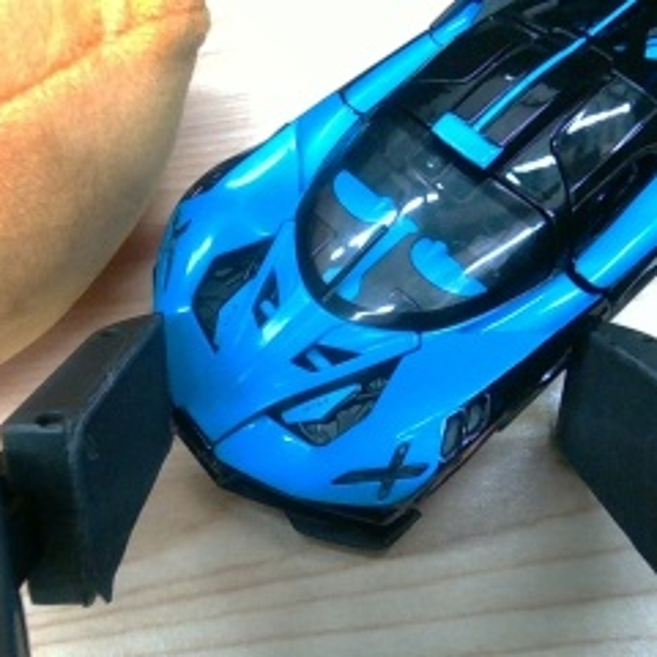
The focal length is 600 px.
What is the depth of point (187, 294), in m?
0.088
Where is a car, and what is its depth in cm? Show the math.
Pixel: (401, 253)
Endpoints: (374, 66), (617, 307)
Span in the image = √((617 − 374)² + (307 − 66)²) = 342 px
Real span ≈ 4.9 cm
Distance from the camera = focal length × real span ÷ span in the image = 600 × 4.9 ÷ 342 = 8.6 cm
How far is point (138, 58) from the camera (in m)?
0.082
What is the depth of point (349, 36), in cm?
15.2
